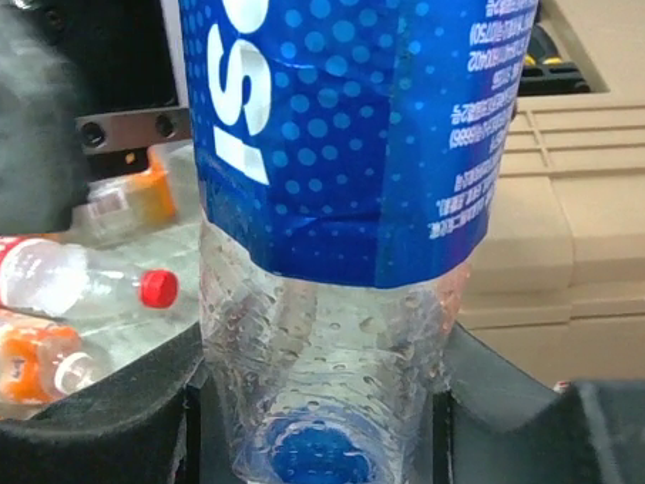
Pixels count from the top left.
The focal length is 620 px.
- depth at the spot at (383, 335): 89 mm
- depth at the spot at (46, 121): 54 mm
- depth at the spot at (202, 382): 91 mm
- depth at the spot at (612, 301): 301 mm
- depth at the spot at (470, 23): 66 mm
